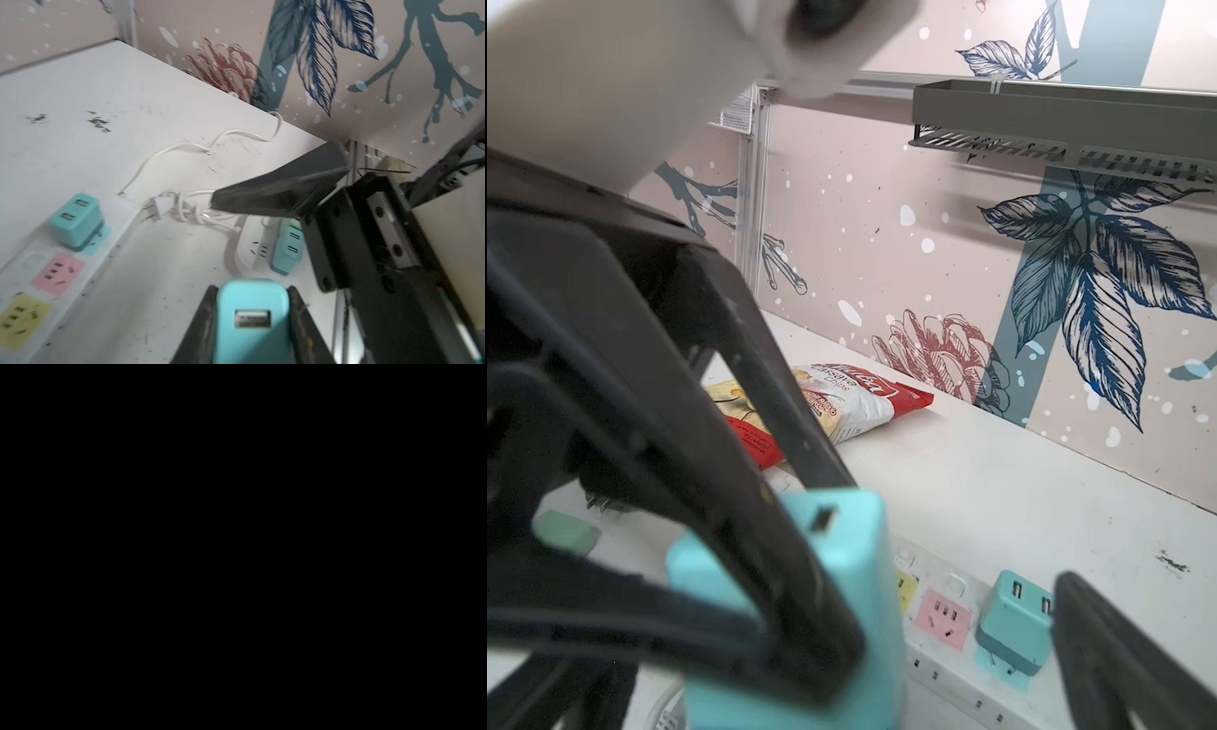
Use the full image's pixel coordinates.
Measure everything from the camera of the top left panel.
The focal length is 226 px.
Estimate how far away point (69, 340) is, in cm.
22.8
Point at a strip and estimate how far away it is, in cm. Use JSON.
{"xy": [35, 267], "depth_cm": 23.4}
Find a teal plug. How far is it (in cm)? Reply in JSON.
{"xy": [252, 340], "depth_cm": 7.3}
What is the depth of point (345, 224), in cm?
14.3
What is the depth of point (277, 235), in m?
0.322
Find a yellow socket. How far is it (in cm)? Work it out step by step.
Position in the image: (18, 321)
Opposite edges: (4, 310), (32, 333)
Size in the image = sqrt((32 - 4)^2 + (333 - 310)^2) = 36 px
Actual size ≈ 3.3 cm
Distance from the camera = focal length * actual size / size in the image = 226 * 3.3 / 36 = 20.7 cm
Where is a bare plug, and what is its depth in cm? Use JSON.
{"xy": [157, 208], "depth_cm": 31.8}
